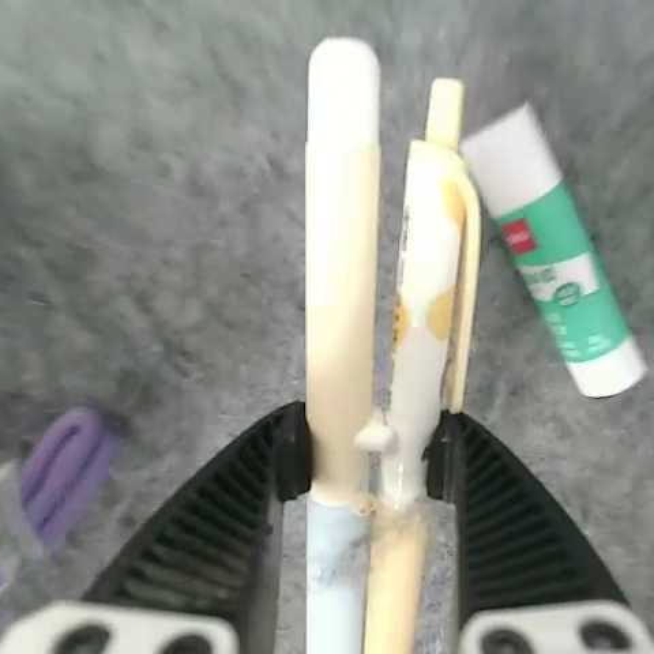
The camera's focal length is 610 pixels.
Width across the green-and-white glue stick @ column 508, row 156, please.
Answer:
I'd estimate 1.9 cm.
